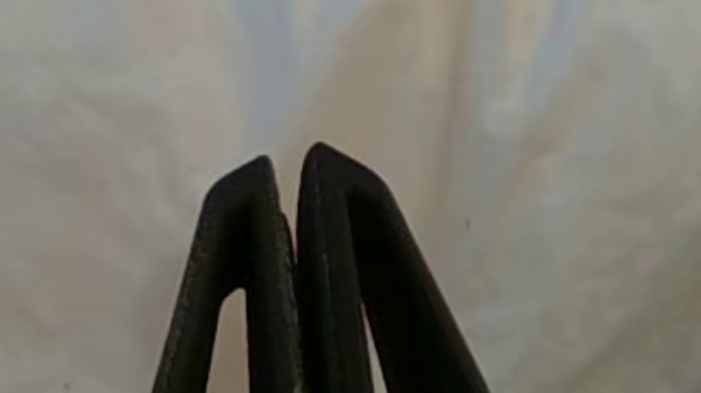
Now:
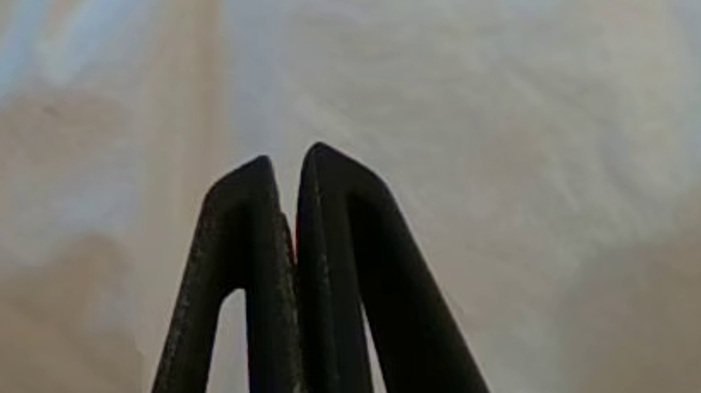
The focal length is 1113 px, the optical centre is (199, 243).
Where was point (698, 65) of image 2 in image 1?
[238, 85]
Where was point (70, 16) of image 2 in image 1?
out of view
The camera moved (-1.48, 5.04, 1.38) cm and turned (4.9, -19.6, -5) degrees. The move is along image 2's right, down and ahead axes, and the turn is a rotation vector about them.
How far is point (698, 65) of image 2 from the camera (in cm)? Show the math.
In image 1: (238, 85)
Lens distortion: small
Corrected for the turn = (238, 85) rotated by (-4.9, 19.6, 5) degrees = (648, 195)
Parallax in y = 195 − 65 = 130 px
Pixels from centre = 195 − 243 = -48 px
Depth = (focal length × move down − pixels from centre × move ahead) ÷ parallax = (1113 × 5.04 − (-48) × 1.38) ÷ 130 = (5609.52 − (-66.24)) ÷ 130 = 5675.76 ÷ 130 = 43.7 cm
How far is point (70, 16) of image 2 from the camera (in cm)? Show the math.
In image 1: out of view, so can't triangulate
Depth by eye ≈ 48.6 cm
